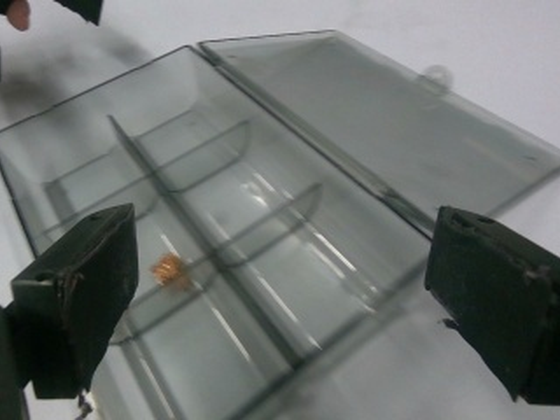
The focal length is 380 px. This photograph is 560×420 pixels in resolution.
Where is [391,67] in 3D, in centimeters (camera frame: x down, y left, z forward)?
(-10.1, -7.8, 27.6)

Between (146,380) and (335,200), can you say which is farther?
(335,200)

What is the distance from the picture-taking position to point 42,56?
0.306 meters

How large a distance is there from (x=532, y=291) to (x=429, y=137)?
179mm

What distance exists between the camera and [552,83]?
259mm

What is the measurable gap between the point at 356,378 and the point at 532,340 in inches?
3.81

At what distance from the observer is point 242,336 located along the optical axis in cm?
16.3

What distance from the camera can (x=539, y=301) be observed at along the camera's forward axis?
68 millimetres

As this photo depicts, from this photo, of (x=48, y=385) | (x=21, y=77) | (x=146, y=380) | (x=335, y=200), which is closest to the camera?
(x=48, y=385)

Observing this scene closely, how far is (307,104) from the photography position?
0.838 feet

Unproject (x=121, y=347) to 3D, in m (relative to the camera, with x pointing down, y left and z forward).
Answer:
(0.060, 0.069, 0.160)

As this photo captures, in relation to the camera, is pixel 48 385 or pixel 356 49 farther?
pixel 356 49

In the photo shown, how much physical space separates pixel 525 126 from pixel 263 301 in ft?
0.617

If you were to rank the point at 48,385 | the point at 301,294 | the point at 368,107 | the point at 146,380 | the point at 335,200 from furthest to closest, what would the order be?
the point at 368,107, the point at 335,200, the point at 301,294, the point at 146,380, the point at 48,385

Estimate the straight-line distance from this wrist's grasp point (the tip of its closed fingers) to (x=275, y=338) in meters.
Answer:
0.069

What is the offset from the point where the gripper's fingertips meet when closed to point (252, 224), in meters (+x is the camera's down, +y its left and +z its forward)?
(0.001, 0.012, 0.083)

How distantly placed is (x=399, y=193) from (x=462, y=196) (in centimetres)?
3.1

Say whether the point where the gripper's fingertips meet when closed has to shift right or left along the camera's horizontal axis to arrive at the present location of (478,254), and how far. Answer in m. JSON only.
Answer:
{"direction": "right", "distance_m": 0.042}

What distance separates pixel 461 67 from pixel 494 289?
0.788 ft

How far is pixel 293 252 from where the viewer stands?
0.187 meters

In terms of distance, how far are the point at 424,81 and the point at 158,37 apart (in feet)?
0.703

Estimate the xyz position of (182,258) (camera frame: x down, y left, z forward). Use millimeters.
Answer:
(24, 49, 186)

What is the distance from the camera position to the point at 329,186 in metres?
0.208

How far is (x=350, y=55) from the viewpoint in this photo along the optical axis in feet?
0.941

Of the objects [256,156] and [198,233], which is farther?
[256,156]

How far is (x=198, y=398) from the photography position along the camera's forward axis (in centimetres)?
14.9

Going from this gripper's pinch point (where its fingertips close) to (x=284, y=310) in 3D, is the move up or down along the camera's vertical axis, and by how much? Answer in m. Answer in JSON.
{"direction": "down", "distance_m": 0.038}
